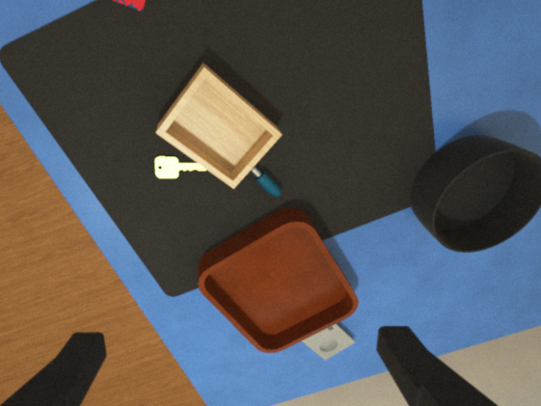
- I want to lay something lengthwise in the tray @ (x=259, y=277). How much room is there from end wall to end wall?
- 15.0 centimeters
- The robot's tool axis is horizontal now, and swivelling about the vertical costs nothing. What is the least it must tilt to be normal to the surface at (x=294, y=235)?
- 90°
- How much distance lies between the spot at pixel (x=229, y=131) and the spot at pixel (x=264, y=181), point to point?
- 5.7 centimeters
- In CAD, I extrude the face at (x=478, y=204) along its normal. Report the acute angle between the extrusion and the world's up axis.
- 0°
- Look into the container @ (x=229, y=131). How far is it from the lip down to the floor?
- 1.8 centimeters
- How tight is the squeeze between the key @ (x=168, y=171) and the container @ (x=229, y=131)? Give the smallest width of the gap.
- 0.3 centimeters
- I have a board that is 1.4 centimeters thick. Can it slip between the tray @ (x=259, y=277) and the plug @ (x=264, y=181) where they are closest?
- Yes
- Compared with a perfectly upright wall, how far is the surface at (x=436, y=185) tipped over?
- 1°
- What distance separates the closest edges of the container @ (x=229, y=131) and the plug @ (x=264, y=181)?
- 0.6 centimeters
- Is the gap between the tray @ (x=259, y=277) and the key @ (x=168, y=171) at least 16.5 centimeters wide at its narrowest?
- No
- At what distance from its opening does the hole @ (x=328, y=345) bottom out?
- 0.4 centimeters
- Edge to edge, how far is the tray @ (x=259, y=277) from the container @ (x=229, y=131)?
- 5.8 centimeters
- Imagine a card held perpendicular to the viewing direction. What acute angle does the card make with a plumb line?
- 59°
